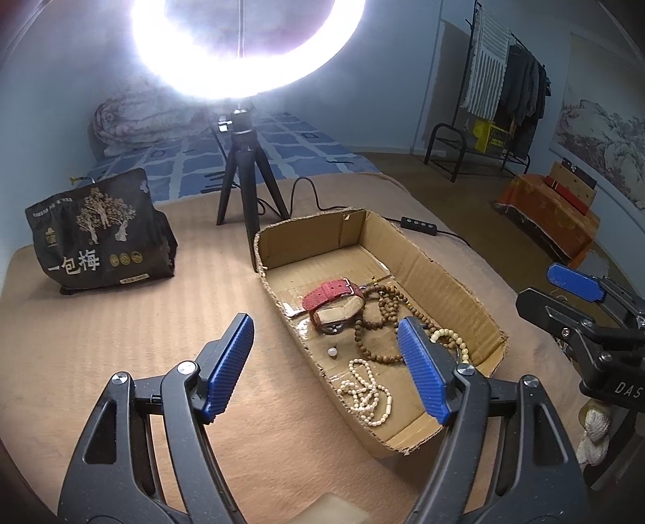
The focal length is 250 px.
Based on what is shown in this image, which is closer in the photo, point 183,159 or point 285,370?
point 285,370

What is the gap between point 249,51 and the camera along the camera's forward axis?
7.56 inches

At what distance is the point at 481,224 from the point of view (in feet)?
3.81

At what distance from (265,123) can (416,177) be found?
1.03 meters

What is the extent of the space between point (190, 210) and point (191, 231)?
69 millimetres

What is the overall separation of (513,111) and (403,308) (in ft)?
7.28

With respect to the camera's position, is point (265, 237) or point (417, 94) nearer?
point (265, 237)

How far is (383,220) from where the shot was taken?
0.32m

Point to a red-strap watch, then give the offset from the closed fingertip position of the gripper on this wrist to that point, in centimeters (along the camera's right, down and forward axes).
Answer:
[331, 296], offset (0.7, 0.3, 9.0)

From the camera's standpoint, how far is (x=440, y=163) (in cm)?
184.7

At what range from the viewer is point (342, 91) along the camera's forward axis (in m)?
1.41

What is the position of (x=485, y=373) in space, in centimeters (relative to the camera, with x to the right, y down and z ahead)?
(14.6, 10.7, 17.0)

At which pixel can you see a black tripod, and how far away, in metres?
(242,177), 0.282 metres

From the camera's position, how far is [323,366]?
22.2 cm

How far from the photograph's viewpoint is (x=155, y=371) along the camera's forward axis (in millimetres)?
190

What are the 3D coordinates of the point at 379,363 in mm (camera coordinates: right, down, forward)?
(55, 107, 224)

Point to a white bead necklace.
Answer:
[369, 393]

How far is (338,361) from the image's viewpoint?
227mm

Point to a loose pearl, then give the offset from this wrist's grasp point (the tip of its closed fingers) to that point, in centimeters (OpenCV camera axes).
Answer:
(331, 352), offset (0.9, 6.1, 10.3)

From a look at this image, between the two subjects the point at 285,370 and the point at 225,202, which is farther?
the point at 225,202

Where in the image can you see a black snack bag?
(101, 238)

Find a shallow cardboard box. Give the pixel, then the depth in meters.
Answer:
(440, 278), 0.262 meters
